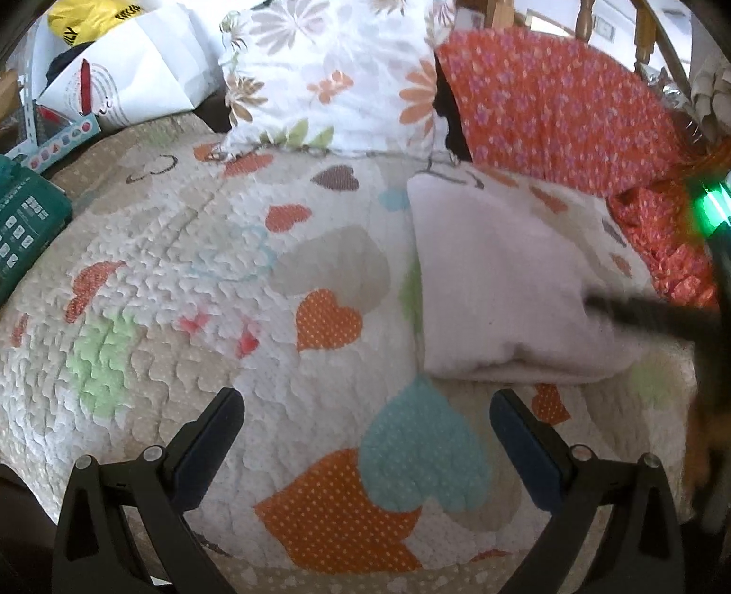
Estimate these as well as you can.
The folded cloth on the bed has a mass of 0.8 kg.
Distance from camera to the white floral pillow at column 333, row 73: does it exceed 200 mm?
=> yes
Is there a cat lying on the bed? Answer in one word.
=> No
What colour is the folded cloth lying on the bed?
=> Pale pink
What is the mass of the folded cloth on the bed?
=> 0.8 kg
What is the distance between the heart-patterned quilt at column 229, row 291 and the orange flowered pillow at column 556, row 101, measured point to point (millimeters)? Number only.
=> 715
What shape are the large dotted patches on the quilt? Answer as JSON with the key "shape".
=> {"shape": "heart"}
